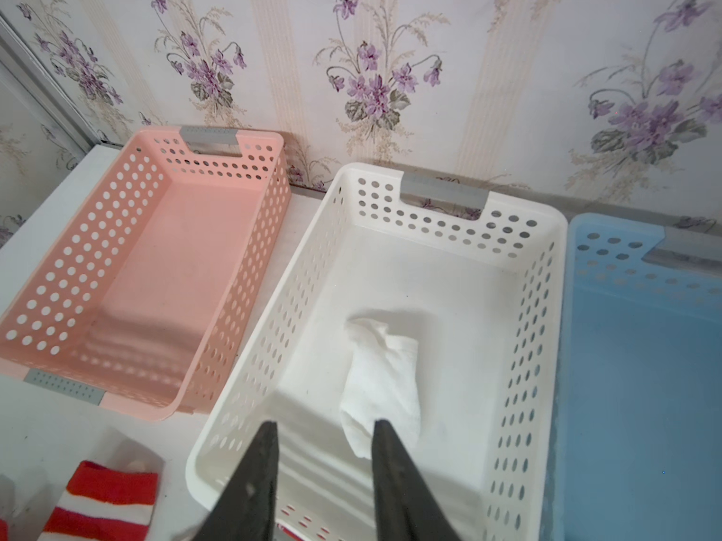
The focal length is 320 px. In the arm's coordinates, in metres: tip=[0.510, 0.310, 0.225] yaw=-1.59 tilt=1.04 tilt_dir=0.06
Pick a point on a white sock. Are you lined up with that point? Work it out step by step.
White sock: pixel (383, 382)
Where the gripper would land if lowered vertically: (355, 464)
Gap right in the image: about 0.027 m
Gap up in the image: about 0.054 m
Image right, in the arm's axes = (cos(yaw), sin(yaw)) = (cos(-1.59), sin(-1.59)) = (-0.019, -1.000)
Image up, in the arm's axes = (-sin(yaw), cos(yaw)) = (1.000, -0.019)
Move = gap right * image right + gap up * image up = 0.027 * (-0.019, -1.000) + 0.054 * (1.000, -0.019) = (0.053, -0.028) m
Target = tip + move = (0.510, 0.310) + (0.053, -0.028) = (0.563, 0.282) m
Length of the move = sqrt(0.053^2 + (-0.028)^2) = 0.060 m
Lined up (within 0.02 m)? 0.060 >= 0.02, so no
